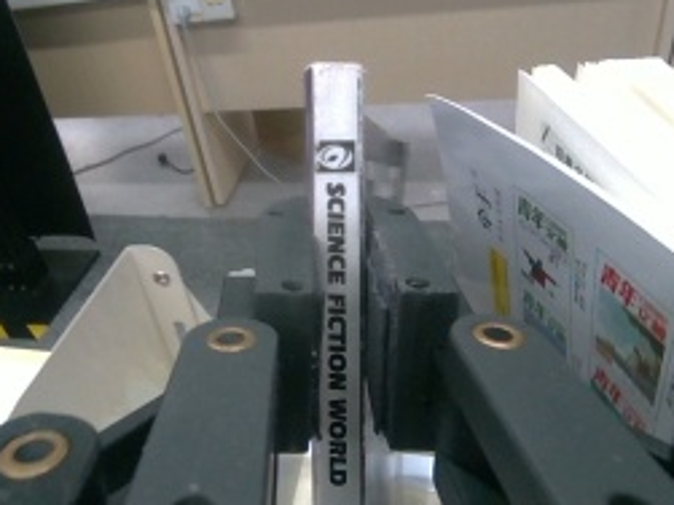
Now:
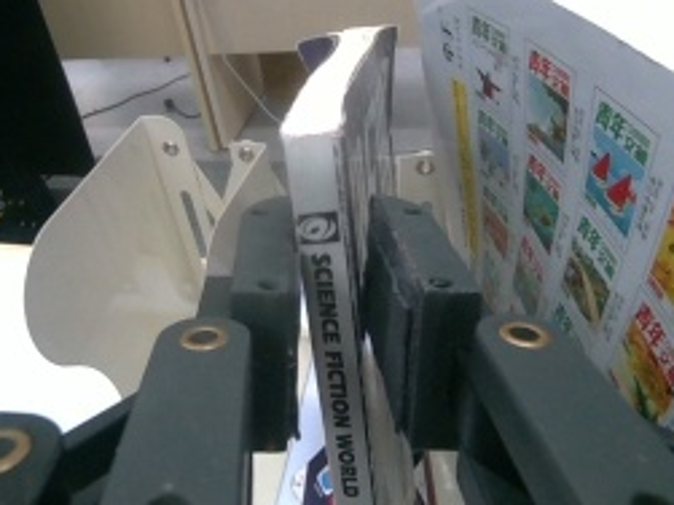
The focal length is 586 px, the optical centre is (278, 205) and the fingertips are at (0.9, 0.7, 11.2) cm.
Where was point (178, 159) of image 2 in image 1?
[169, 289]
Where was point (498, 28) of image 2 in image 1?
[556, 222]
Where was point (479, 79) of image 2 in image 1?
[526, 261]
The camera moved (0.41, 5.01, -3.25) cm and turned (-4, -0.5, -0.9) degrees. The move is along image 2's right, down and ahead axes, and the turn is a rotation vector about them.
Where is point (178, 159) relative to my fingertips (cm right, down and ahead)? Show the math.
Same point in image 1: (169, 289)
Lens distortion: small
Corrected for the turn = (169, 289) rotated by (4, 0.5, 0.9) degrees = (174, 246)
Disparity in y = 246 − 159 = 87 px
Pixels from centre = 246 − 205 = 41 px
Depth = (focal length × move down − pixels from centre × move ahead) / disparity = (586 × 5.01 − 41 × (-3.25)) / 87 = (2935.86 − (-133.25)) / 87 = 3069.11 / 87 = 35.3 cm
Right of the camera = (x − centre x) × depth / focal length = (178 − 278) × 35.3 / 586 = -6.0 cm
Down from the camera = (y − centre y) × depth / focal length = (159 − 205) × 35.3 / 586 = -2.8 cm
Offset = (right, down, depth) − fingertips = (-6.0, -2.8, 35.3) − (0.9, 0.7, 11.2) = (-6.9, -3.5, 24.1) cm
Between the fingers? no
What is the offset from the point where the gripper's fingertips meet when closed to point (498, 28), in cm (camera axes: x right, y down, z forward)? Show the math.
Same point in image 1: (556, 222)
Lens distortion: small
Corrected for the turn = (556, 222) rotated by (4, 0.5, 0.9) degrees = (562, 185)
Disparity in y = 185 − 28 = 157 px
Pixels from centre = 185 − 205 = -20 px
Depth = (focal length × move down − pixels from centre × move ahead) / disparity = (586 × 5.01 − (-20) × (-3.25)) / 157 = (2935.86 − 65) / 157 = 2870.86 / 157 = 18.3 cm
Right of the camera = (x − centre x) × depth / focal length = (498 − 278) × 18.3 / 586 = 6.9 cm
Down from the camera = (y − centre y) × depth / focal length = (28 − 205) × 18.3 / 586 = -5.5 cm
Offset = (right, down, depth) − fingertips = (6.9, -5.5, 18.3) − (0.9, 0.7, 11.2) = (6.0, -6.2, 7.1) cm
Between the fingers? no
